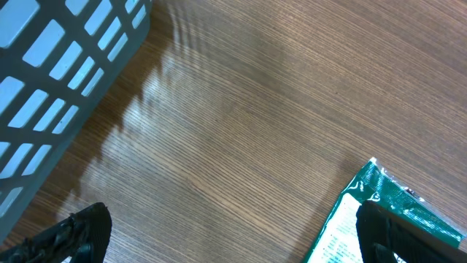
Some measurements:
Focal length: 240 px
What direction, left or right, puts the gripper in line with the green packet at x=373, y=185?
right
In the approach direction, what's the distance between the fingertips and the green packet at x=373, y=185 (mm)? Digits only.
128
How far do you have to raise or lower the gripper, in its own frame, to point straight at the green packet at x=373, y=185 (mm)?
88 down
